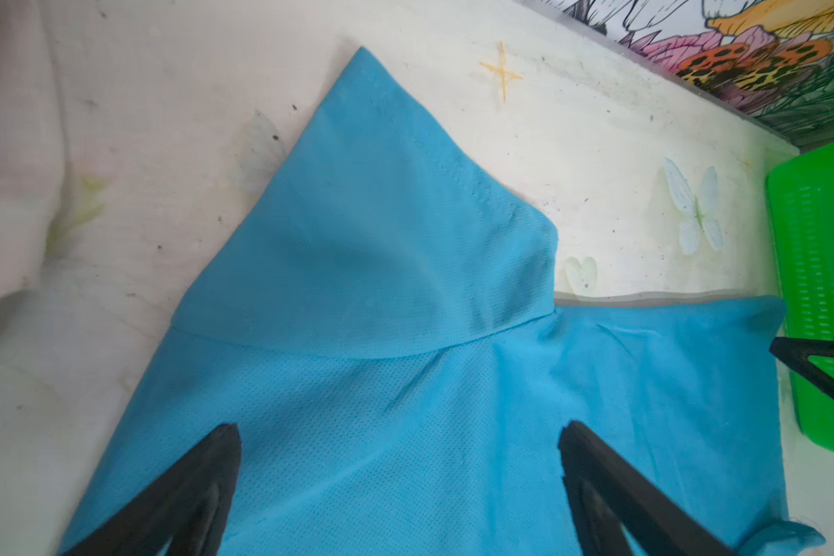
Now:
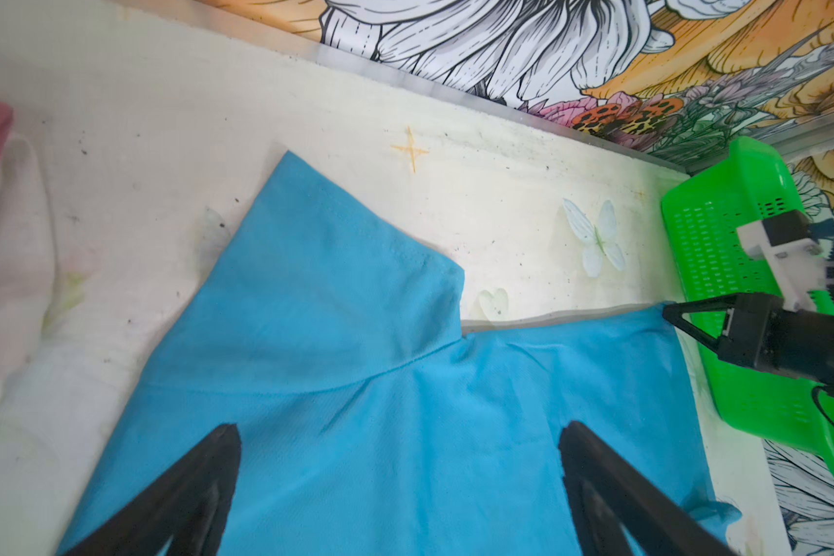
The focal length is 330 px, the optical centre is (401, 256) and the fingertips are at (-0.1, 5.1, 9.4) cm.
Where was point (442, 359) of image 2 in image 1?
[528, 334]
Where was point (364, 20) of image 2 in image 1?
out of view
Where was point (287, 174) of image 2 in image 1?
[357, 80]
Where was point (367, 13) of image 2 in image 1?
out of view
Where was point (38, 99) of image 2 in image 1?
out of view
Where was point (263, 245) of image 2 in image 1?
[324, 167]
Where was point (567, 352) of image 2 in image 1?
[657, 340]
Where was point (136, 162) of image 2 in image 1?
[170, 39]
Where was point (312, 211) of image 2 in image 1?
[385, 132]
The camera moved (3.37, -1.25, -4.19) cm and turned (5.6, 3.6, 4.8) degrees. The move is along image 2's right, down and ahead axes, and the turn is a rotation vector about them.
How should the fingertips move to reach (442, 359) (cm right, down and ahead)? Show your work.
Match in image 1: (528, 334)
Lens distortion: small
Without the rotation = (528, 334) rotated by (-5.6, -3.6, -4.8) degrees = (515, 357)
Shift in x = 515 - 442 = 73 px
Pixels from centre = 515 - 401 = 114 px
Depth = (focal length × move right - pixels from centre × move ahead) / shift = (330 × 3.37 - 114 × (-4.19)) / 73 = (1112.1 - (-477.66)) / 73 = 1589.76 / 73 = 21.8 cm
Right of the camera ≈ 2.7 cm
Down from the camera ≈ 6.4 cm
From the fingertips = (right, down, depth) - fingertips = (2.7, 6.4, 21.8) - (-0.1, 5.1, 9.4) = (2.8, 1.3, 12.4) cm
Between the fingers? no
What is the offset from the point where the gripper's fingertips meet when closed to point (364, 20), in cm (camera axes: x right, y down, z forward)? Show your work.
Match in image 1: out of view, so can't triangulate
Depth by eye ≈ 24.7 cm
Right of the camera ≈ -2.8 cm
Down from the camera ≈ -16.5 cm
From the fingertips = (right, down, depth) - fingertips = (-2.8, -16.5, 24.7) - (-0.1, 5.1, 9.4) = (-2.7, -21.6, 15.3) cm
Between the fingers? no
